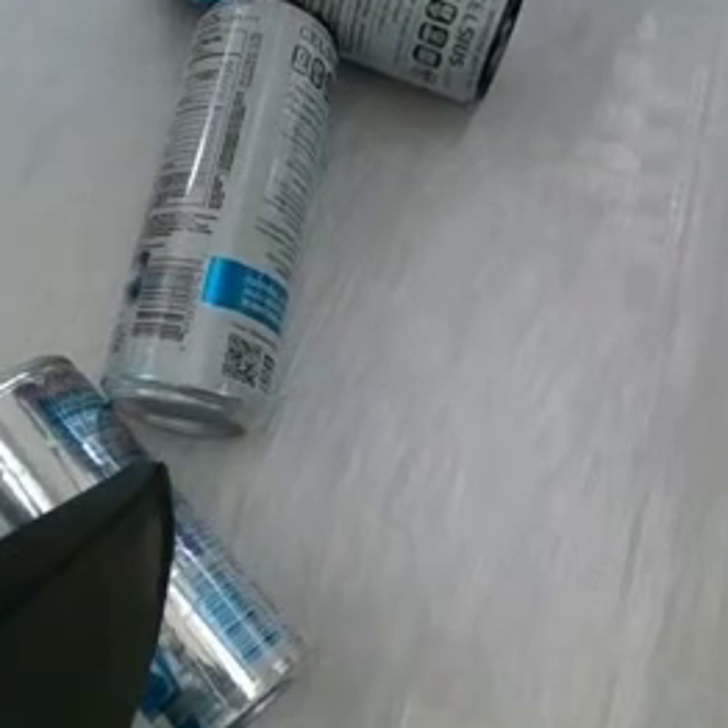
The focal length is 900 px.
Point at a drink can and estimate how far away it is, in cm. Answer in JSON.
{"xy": [193, 373], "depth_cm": 29.2}
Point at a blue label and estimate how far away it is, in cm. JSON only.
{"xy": [243, 290], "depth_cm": 30.3}
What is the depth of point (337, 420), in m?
0.346
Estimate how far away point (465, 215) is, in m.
0.371
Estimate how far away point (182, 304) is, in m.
0.301
